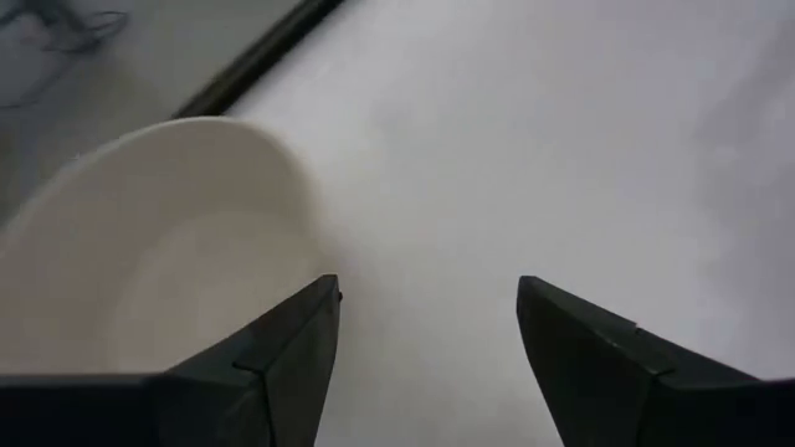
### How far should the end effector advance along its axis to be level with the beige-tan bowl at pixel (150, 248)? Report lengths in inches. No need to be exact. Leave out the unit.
5

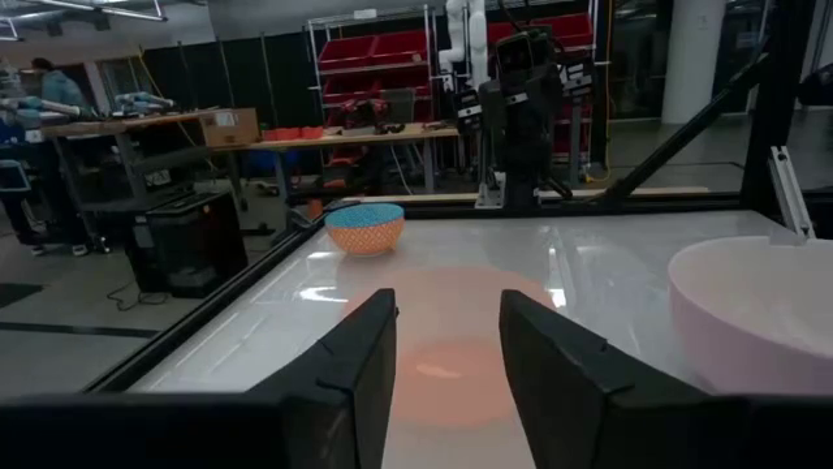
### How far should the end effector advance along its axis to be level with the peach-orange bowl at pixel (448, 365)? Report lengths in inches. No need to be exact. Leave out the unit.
9

